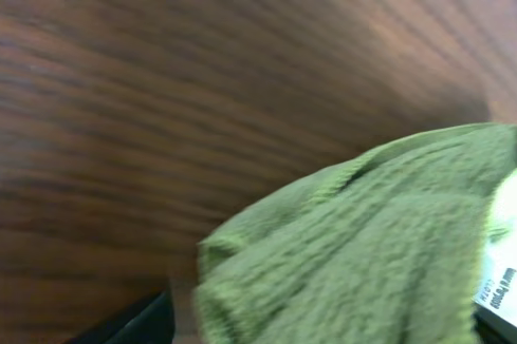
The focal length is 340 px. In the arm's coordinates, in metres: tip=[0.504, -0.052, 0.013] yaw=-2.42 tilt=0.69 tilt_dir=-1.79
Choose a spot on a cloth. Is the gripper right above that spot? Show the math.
Cloth: pixel (339, 267)
Going straight down, the gripper lands at: (300, 311)
Error right in the picture ≈ 0.006 m
Error up in the picture ≈ 0.015 m
Picture right, in the arm's axes = (cos(yaw), sin(yaw)) = (cos(-2.42), sin(-2.42)) = (-0.751, -0.661)
Picture up, in the arm's axes = (-sin(yaw), cos(yaw)) = (0.661, -0.751)
Move = error right × picture right + error up × picture up = 0.006 × (-0.751, -0.661) + 0.015 × (0.661, -0.751) = (0.005, -0.015) m
New position = tip + move = (0.504, -0.052) + (0.005, -0.015) = (0.509, -0.067) m
Length of the move = √(0.005² + (-0.015)²) = 0.016 m
Lined up (within 0.02 m)? 0.016 < 0.02, so yes
